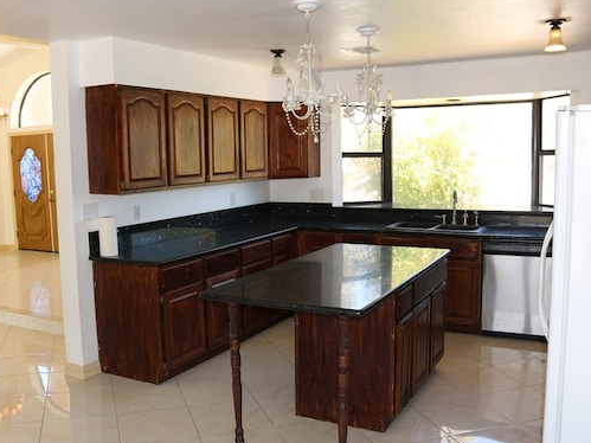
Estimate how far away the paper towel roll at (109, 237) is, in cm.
415.2
